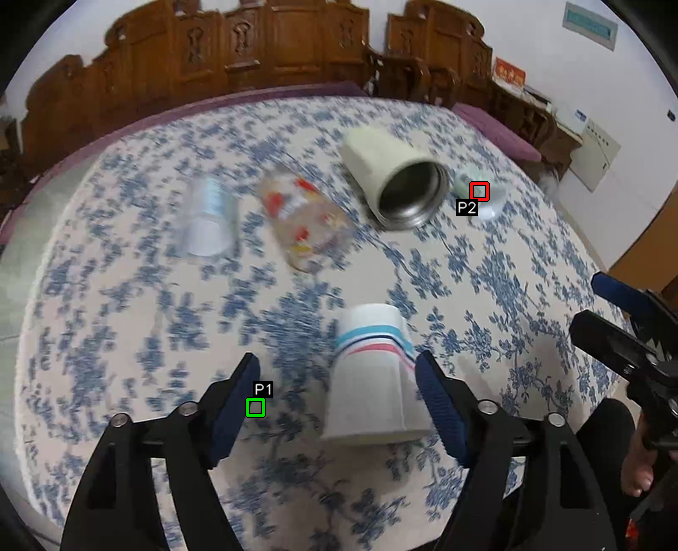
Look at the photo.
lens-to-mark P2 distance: 28.4 centimeters
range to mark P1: 17.3 centimeters
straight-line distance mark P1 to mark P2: 34.1 centimeters
